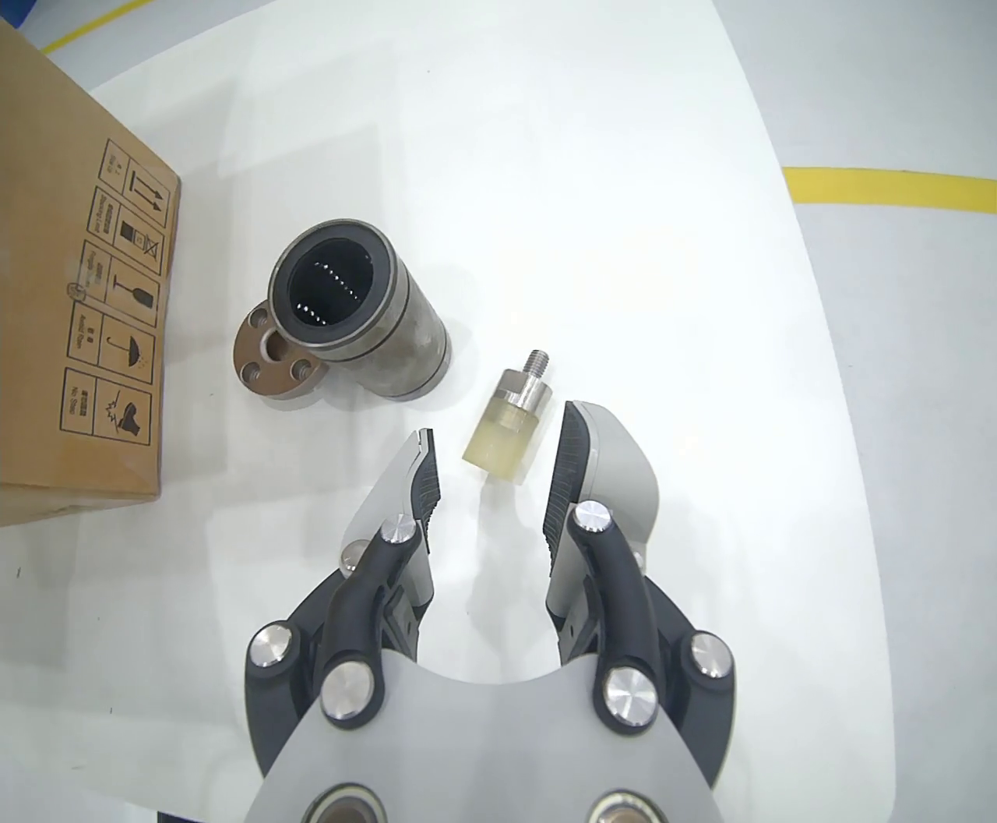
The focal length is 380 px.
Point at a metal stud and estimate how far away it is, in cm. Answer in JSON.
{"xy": [512, 415], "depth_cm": 16.9}
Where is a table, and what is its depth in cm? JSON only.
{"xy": [624, 234], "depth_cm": 19.7}
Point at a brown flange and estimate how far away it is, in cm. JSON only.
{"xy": [268, 361], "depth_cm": 19.5}
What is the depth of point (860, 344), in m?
0.728
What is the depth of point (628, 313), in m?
0.189
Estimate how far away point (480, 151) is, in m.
0.223
